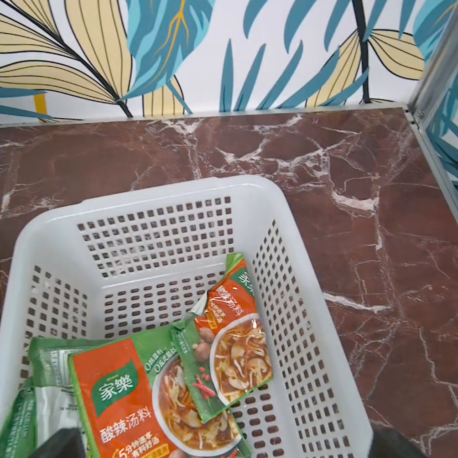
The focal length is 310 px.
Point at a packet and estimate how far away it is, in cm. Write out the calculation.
Pixel: (220, 339)
Opposite edges: (177, 348), (261, 325)
Span in the image = √((261 − 177)² + (348 − 325)²) = 87 px
Actual span ≈ 9.3 cm
Distance = focal length × actual span / span in the image = 310 × 9.3 / 87 = 33.1 cm
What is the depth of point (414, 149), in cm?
48.7
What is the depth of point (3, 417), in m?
0.225
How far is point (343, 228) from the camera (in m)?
0.422
